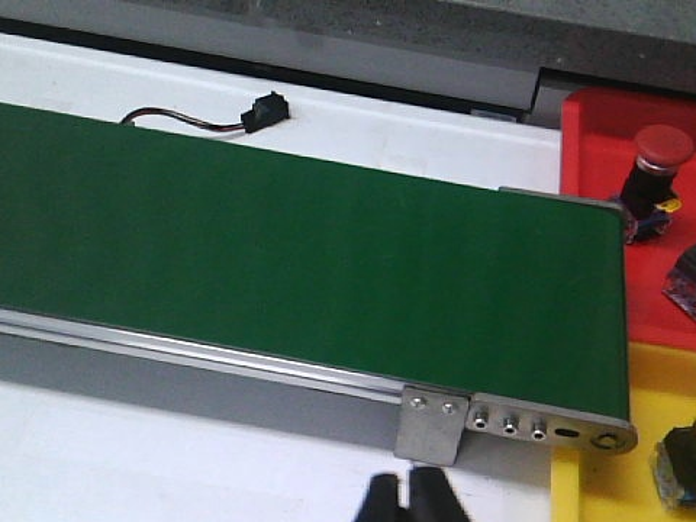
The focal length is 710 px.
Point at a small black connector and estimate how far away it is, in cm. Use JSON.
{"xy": [268, 109], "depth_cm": 55.9}
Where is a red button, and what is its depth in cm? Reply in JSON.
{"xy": [664, 145], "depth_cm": 46.0}
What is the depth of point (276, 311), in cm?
36.3
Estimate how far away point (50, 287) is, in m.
0.360
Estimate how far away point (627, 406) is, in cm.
34.5
